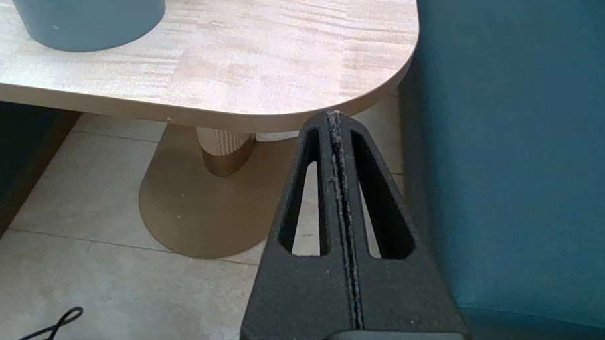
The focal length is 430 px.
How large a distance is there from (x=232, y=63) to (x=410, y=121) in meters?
0.574

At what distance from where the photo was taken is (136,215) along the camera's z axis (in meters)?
1.011

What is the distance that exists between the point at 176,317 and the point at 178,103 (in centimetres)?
69.5

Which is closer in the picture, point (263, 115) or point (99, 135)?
point (263, 115)

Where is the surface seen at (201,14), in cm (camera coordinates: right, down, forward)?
(-9.0, -13.8, 37.1)

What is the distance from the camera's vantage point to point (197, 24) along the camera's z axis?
36.2cm

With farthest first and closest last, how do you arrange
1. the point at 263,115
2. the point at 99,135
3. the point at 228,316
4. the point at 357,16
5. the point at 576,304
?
the point at 99,135 → the point at 228,316 → the point at 576,304 → the point at 357,16 → the point at 263,115

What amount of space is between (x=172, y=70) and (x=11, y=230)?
898 millimetres

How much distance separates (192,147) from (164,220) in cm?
22.4

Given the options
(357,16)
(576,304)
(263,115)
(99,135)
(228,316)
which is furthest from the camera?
(99,135)

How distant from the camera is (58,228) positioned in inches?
38.76

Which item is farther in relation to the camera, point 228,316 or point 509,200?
point 228,316

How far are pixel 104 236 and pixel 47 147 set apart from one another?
28.8 cm

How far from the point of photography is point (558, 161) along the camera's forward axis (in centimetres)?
62.6

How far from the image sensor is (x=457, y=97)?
2.304ft

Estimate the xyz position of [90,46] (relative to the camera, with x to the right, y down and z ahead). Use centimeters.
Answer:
(-16.7, -9.8, 32.7)

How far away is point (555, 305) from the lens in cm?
50.9

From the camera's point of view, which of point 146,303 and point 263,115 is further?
point 146,303

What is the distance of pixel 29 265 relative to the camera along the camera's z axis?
93.1 cm

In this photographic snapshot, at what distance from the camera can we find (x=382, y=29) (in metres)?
0.353

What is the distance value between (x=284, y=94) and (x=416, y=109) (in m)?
0.520

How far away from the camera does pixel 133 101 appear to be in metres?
0.299

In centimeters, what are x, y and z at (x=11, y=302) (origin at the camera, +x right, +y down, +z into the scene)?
(-60.4, 27.4, 88.3)
